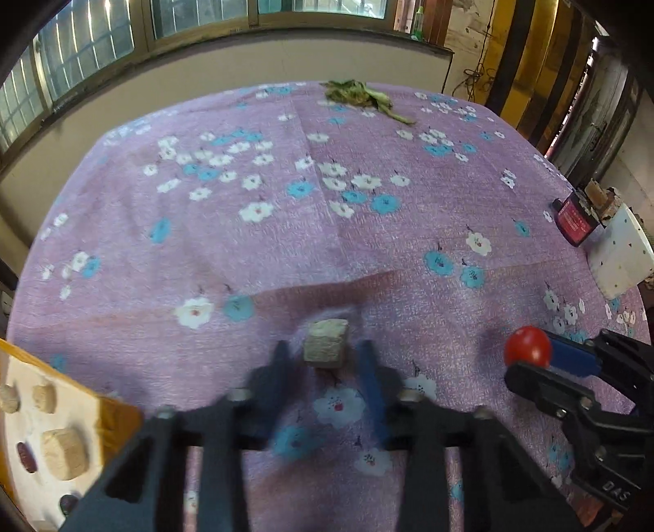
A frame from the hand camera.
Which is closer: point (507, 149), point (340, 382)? Point (340, 382)
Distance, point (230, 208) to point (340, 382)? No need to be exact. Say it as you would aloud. One hundred fifty-two millimetres
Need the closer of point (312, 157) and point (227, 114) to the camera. Point (312, 157)
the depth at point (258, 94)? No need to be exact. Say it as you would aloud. Three hundred eighteen millimetres
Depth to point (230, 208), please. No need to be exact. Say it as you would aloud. One hundred eighty-six millimetres
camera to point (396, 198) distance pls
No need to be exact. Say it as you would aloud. One hundred ninety-nine millimetres
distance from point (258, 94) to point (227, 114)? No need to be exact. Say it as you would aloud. Eighty-three millimetres
